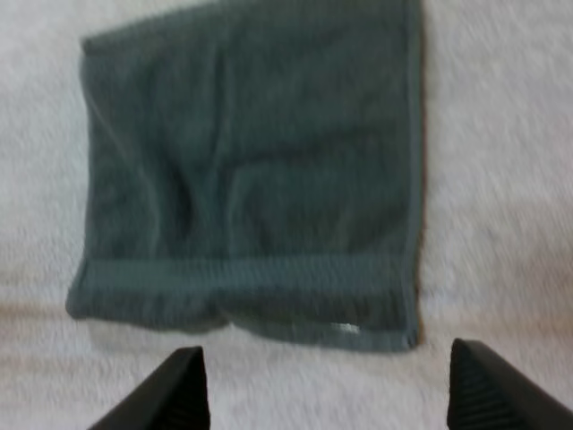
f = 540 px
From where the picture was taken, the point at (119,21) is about 47 centimeters away.
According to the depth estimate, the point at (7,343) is 50 centimeters from the camera.
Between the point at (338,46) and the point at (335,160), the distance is 8 centimeters.
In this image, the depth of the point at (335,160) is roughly 37 centimeters.
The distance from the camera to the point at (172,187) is 43 centimeters.
